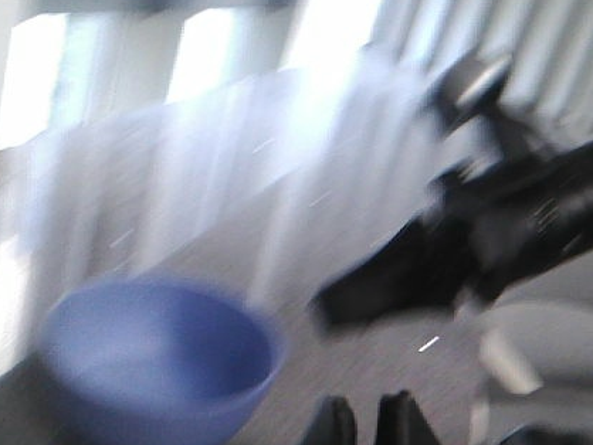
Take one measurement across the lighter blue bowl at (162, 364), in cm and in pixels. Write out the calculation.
True span ~ 14.0 cm
Edges: (51, 313), (248, 417)
Apparent span = sqrt((248 - 51)**2 + (417 - 313)**2) = 223 px
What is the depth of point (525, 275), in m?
0.352
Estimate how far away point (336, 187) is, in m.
1.046
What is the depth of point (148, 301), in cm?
48.9
